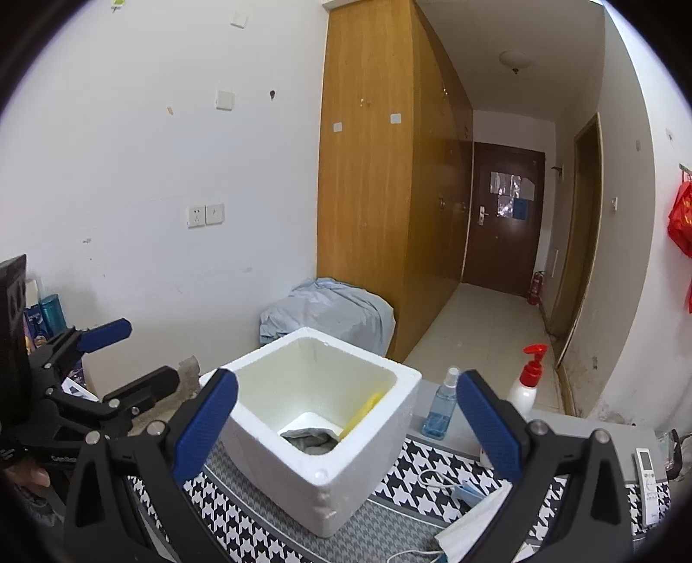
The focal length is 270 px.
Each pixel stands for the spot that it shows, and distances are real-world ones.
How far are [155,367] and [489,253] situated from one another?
12.354 ft

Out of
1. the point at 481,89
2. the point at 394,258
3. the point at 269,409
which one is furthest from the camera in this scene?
the point at 481,89

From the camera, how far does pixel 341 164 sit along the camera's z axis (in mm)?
1388

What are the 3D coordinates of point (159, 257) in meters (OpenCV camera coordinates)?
(-0.720, -0.142, 0.833)

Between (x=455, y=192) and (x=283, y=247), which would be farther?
(x=455, y=192)

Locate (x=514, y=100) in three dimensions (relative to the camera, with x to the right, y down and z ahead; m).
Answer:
(2.012, -2.330, 2.040)

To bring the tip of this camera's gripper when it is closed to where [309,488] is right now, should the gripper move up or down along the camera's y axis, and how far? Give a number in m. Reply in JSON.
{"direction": "down", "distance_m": 0.107}

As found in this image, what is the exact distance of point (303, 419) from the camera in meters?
0.375

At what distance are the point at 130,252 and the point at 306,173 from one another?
1036 mm

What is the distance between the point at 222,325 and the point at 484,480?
1207 millimetres

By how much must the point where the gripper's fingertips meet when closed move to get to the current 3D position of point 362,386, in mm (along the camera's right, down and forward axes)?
(19, 75, 181)

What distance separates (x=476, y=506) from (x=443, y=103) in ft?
7.142

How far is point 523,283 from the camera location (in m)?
3.076

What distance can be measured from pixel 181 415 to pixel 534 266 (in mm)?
3902

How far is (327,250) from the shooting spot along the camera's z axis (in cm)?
162.2

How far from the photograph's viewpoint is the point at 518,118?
2.422 metres

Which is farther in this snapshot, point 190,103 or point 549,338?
point 549,338

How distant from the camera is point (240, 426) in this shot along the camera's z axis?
0.633 ft

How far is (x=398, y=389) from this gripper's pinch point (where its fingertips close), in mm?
145

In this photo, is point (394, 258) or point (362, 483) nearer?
point (362, 483)

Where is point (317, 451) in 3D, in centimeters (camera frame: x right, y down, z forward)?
(-3.7, 20.3, 30.1)

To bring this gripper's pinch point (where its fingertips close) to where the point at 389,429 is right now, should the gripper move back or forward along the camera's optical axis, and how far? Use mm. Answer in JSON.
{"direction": "forward", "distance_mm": 96}

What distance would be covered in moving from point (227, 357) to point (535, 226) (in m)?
3.696

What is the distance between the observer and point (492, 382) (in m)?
1.548

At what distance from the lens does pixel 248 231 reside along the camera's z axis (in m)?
1.186

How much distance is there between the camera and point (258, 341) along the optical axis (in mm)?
1398

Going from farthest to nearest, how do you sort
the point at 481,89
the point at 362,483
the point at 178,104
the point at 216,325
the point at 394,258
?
the point at 481,89 > the point at 394,258 > the point at 216,325 > the point at 178,104 > the point at 362,483
